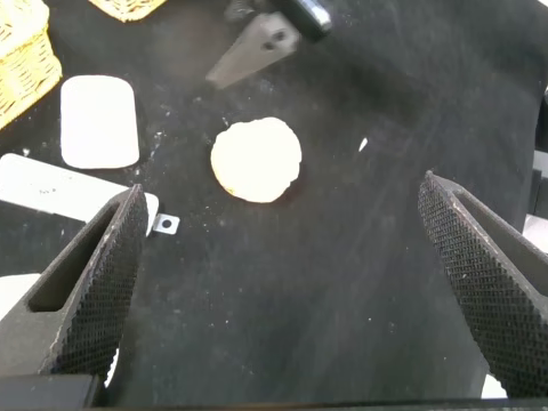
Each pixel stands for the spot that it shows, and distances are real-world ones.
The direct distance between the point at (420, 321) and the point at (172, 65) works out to 34.5 cm.
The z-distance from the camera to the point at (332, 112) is 41.0 cm.
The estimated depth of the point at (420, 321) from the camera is 34.1 cm.
